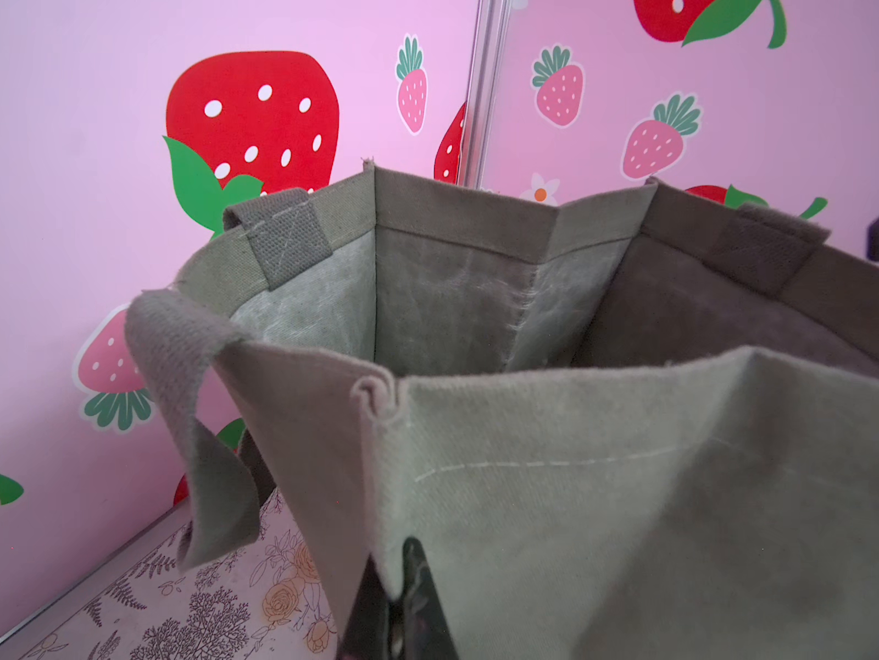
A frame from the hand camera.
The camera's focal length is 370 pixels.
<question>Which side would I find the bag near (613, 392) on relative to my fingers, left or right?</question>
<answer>right</answer>
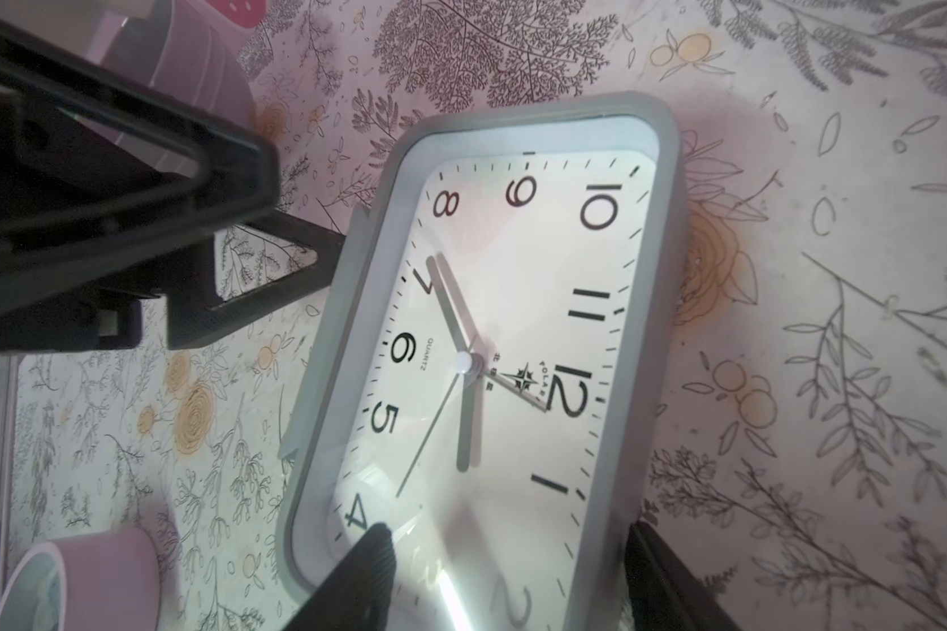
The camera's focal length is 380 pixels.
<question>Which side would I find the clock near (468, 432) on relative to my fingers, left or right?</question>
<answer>left</answer>
